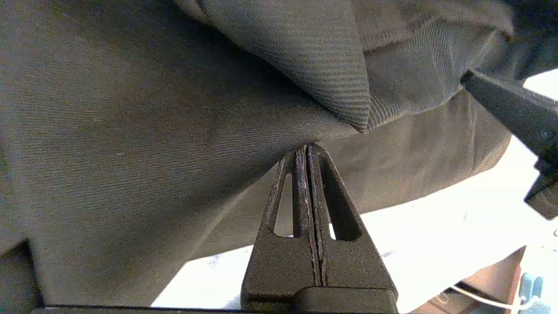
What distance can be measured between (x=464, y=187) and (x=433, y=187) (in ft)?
0.546

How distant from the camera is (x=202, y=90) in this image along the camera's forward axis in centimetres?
12.8

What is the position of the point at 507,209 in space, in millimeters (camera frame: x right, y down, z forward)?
(442, 96, 539)

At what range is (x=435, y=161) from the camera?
282mm

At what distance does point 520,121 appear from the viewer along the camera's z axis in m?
0.163

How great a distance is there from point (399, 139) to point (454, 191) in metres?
0.217

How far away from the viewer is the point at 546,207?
0.145 meters

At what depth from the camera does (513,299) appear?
3.062ft

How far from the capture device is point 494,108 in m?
0.172

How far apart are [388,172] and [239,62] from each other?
0.569 ft

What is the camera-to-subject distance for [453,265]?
48.1cm

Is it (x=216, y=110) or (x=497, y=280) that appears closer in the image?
(x=216, y=110)

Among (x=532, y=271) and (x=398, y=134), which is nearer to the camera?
(x=398, y=134)

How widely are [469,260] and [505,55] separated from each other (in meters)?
0.401

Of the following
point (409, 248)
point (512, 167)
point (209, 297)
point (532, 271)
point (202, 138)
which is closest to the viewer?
point (202, 138)

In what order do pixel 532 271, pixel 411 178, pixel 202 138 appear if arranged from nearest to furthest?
pixel 202 138 → pixel 411 178 → pixel 532 271

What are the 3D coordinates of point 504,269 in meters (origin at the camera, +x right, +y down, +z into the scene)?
(0.784, 0.378, 0.967)

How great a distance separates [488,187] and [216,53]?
0.510 m

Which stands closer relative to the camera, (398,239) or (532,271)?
(398,239)

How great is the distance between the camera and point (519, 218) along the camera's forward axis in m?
0.600

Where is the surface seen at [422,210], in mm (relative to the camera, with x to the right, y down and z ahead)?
(184, 65, 359)

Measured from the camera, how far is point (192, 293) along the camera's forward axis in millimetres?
195

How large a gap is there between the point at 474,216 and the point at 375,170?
33.8cm
